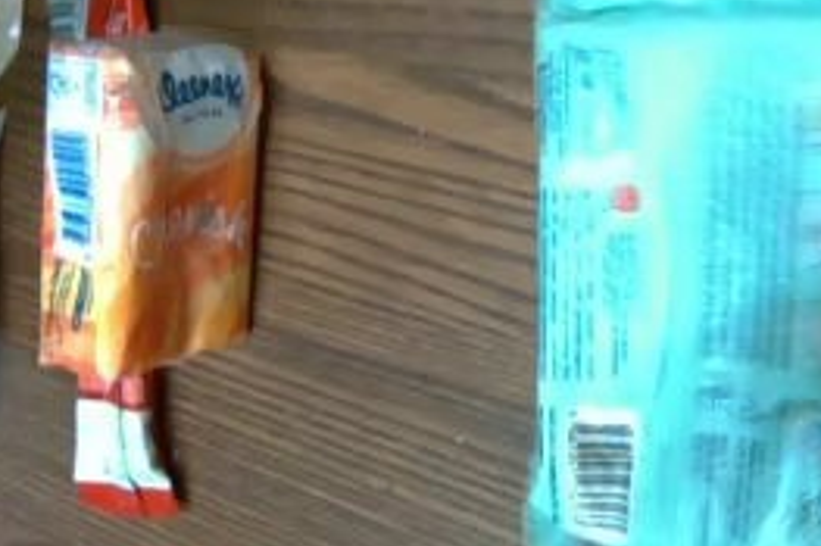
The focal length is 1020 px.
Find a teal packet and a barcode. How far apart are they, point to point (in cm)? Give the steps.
Teal packet: pixel (722, 76), depth ≈ 18.6 cm
Barcode: pixel (607, 429), depth ≈ 20.7 cm
Offset across the image ≈ 7.1 cm
Depth offset = 20.7 − 18.6 = 2.1 cm
Straight-line distance = √(offset across the image² + depth offset²) = √(7.1² + 2.1²) = 7.4 cm
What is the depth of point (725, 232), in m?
0.188
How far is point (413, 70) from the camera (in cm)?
24.2
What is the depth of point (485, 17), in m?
0.233
